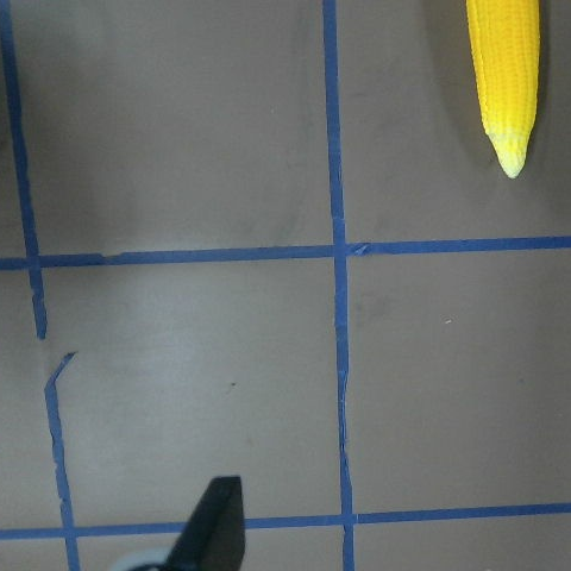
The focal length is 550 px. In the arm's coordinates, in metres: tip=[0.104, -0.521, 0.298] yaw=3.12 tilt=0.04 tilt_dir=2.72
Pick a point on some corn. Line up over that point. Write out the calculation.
Corn: pixel (504, 38)
Going straight down, the gripper lands at: (369, 314)
Offset right in the picture ≈ 0.095 m
Offset up in the picture ≈ 0.198 m
Picture right, in the arm's axes = (cos(yaw), sin(yaw)) = (cos(3.12), sin(3.12)) = (-1.000, 0.022)
Picture up, in the arm's axes = (-sin(yaw), cos(yaw)) = (-0.022, -1.000)
Move = offset right × picture right + offset up × picture up = 0.095 × (-1.000, 0.022) + 0.198 × (-0.022, -1.000) = (-0.099, -0.196) m
New position = tip + move = (0.104, -0.521) + (-0.099, -0.196) = (0.005, -0.717) m
Length of the move = √((-0.099)² + (-0.196)²) = 0.220 m
Lined up before the move (within 0.02 m)? 0.220 ≥ 0.02, so no
